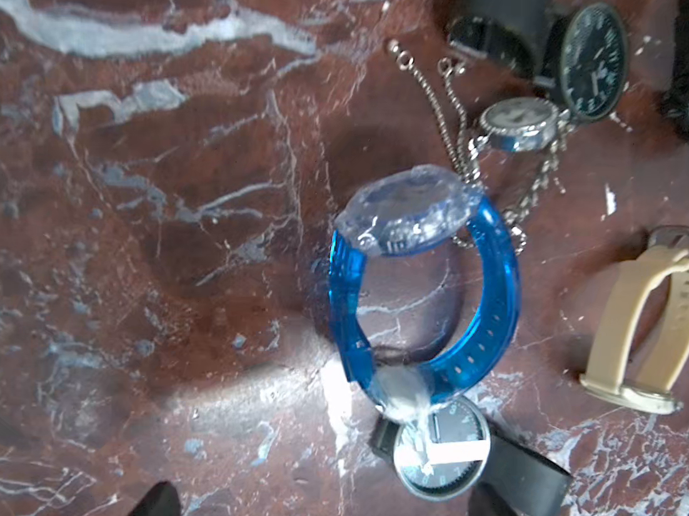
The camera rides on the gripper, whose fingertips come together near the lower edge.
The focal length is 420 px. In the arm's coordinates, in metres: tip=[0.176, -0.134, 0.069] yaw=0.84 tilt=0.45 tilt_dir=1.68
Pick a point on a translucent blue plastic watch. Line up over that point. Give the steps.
Translucent blue plastic watch: pixel (407, 212)
Spot straight below the gripper: (277, 394)
Error right in the picture ≈ 0.032 m
Error up in the picture ≈ 0.062 m
Picture right, in the arm's axes = (cos(yaw), sin(yaw)) = (cos(0.84), sin(0.84)) = (0.667, 0.745)
Picture up, in the arm's axes = (-sin(yaw), cos(yaw)) = (-0.745, 0.667)
Move = error right × picture right + error up × picture up = 0.032 × (0.667, 0.745) + 0.062 × (-0.745, 0.667) = (-0.025, 0.065) m
Target = tip + move = (0.176, -0.134) + (-0.025, 0.065) = (0.151, -0.069) m
Distance to move = √((-0.025)² + 0.065²) = 0.070 m
Lined up before the move (within 0.02 m)? 0.070 ≥ 0.02, so no
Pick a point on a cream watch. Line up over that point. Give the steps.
Cream watch: pixel (674, 257)
Spot straight below the gripper: (277, 394)
Error right in the picture ≈ 0.166 m
Error up in the picture ≈ 0.043 m
Picture right, in the arm's axes = (cos(yaw), sin(yaw)) = (cos(0.84), sin(0.84)) = (0.667, 0.745)
Picture up, in the arm's axes = (-sin(yaw), cos(yaw)) = (-0.745, 0.667)
Move = error right × picture right + error up × picture up = 0.166 × (0.667, 0.745) + 0.043 × (-0.745, 0.667) = (0.079, 0.152) m
Target = tip + move = (0.176, -0.134) + (0.079, 0.152) = (0.255, 0.018) m
Distance to move = √(0.079² + 0.152²) = 0.171 m
Lined up before the move (within 0.02 m)? 0.171 ≥ 0.02, so no
